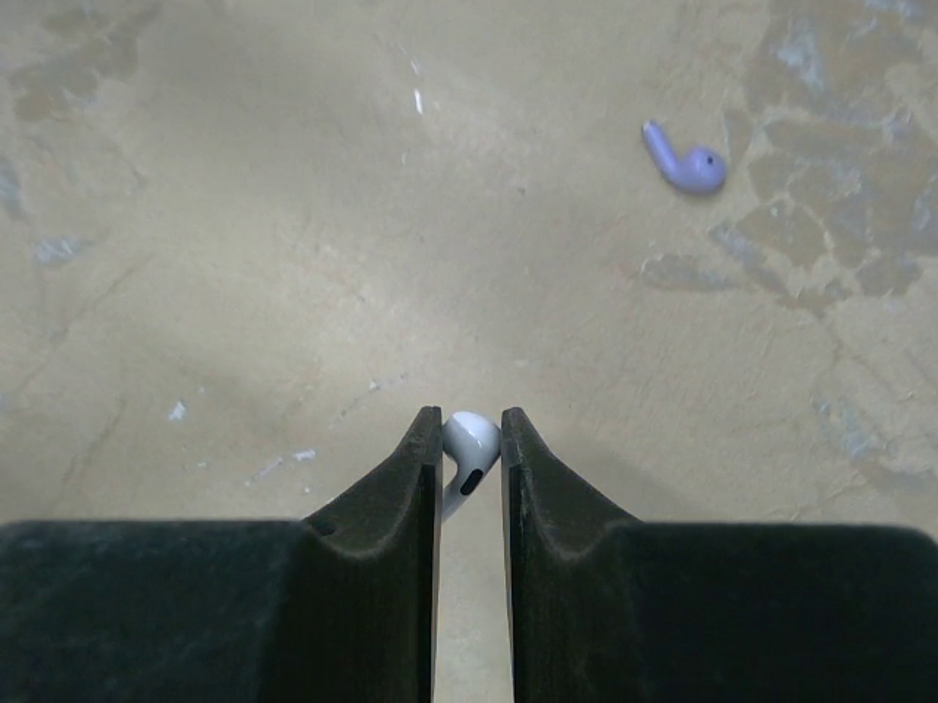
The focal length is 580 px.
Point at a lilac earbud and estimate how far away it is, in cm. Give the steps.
Pixel: (695, 172)
Edges: (647, 146), (723, 184)
Size in the image = √((723 − 647)² + (184 − 146)²) = 85 px
True size ≈ 3.0 cm
Depth = focal length × true size / size in the image = 580 × 3.0 / 85 = 20.5 cm
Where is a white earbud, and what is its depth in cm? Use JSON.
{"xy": [472, 440], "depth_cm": 14.2}
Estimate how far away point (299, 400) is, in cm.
21.7
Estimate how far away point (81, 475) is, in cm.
22.6
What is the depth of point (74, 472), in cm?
22.6
